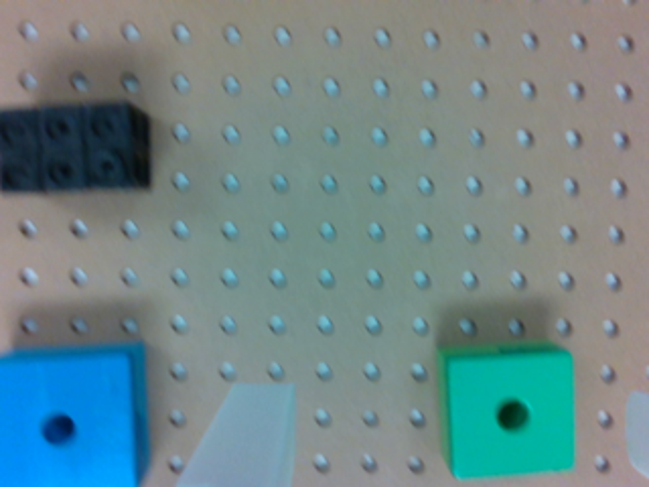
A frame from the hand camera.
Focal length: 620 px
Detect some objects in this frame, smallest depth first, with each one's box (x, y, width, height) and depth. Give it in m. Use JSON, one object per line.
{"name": "black toy brick", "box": [41, 106, 42, 44], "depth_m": 0.280}
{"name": "black toy brick", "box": [83, 103, 67, 86], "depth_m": 0.281}
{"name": "black toy brick", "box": [41, 146, 46, 45], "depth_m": 0.281}
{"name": "blue cube", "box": [0, 343, 150, 144], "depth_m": 0.296}
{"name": "green cube", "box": [438, 343, 138, 136], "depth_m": 0.322}

